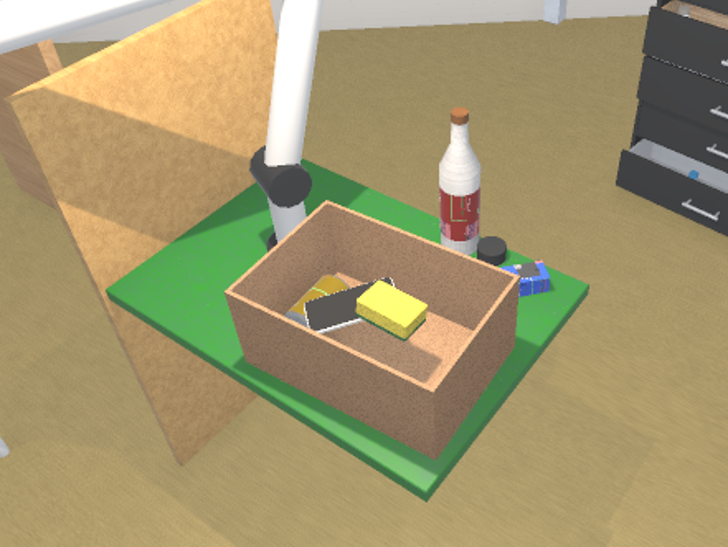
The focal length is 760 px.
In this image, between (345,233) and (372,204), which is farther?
(372,204)

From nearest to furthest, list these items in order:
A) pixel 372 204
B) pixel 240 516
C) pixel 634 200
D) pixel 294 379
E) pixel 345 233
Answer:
pixel 294 379 < pixel 345 233 < pixel 372 204 < pixel 240 516 < pixel 634 200

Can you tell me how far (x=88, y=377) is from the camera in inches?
83.89

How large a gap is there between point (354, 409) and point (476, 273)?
289mm

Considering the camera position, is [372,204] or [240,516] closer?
[372,204]

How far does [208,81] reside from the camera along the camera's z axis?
4.844 feet

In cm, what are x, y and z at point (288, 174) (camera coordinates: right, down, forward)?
(-12.9, -17.0, 133.0)

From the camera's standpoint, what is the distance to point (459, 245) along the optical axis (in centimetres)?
144.5

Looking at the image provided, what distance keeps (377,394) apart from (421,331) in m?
0.23

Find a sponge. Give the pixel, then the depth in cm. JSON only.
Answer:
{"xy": [392, 311], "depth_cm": 118.9}

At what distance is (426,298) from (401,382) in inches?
12.07

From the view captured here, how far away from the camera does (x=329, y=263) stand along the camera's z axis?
4.674ft

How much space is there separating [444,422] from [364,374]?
140mm

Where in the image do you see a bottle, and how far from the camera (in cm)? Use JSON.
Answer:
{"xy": [459, 189], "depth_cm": 135.1}

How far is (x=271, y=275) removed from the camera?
4.218 ft

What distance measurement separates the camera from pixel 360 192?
1.64m

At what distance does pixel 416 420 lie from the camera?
3.633ft

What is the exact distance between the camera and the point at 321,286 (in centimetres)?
133.2

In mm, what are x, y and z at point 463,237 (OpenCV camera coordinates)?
(187, -68, 1430)
